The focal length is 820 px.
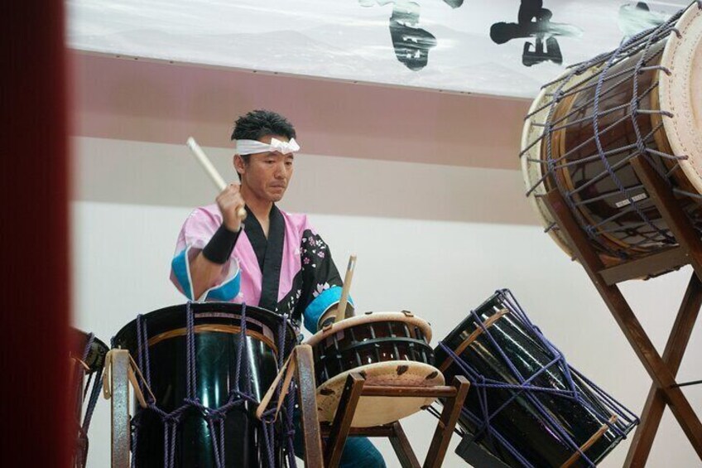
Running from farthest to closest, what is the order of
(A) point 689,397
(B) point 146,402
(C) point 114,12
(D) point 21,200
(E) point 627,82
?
(A) point 689,397 → (C) point 114,12 → (E) point 627,82 → (B) point 146,402 → (D) point 21,200

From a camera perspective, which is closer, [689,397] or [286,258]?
[286,258]

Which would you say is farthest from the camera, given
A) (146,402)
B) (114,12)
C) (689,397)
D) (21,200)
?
(689,397)

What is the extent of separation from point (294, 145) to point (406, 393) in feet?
2.88

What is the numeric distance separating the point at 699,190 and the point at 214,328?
44.8 inches

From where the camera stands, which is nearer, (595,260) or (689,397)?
(595,260)

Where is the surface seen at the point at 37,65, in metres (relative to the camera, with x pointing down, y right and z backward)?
(-0.05, -0.09, -0.24)

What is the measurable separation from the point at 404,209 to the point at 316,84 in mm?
581

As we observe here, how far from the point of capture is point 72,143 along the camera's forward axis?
240mm

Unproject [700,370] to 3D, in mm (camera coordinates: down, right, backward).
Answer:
(565, 1446, -3408)

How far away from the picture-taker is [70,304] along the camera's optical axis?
0.24m

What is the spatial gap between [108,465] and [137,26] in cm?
142

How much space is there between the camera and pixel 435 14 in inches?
114

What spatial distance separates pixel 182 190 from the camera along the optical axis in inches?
115

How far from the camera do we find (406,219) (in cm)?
315

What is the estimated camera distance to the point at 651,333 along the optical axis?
11.1ft

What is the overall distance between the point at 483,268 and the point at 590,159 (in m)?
1.12

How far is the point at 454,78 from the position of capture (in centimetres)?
287

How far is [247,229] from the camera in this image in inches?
92.6

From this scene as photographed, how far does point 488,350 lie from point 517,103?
5.09 ft

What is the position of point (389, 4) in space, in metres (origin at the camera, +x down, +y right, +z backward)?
(-0.80, 0.13, -2.87)

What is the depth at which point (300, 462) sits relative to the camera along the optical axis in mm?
2854

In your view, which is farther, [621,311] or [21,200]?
[621,311]
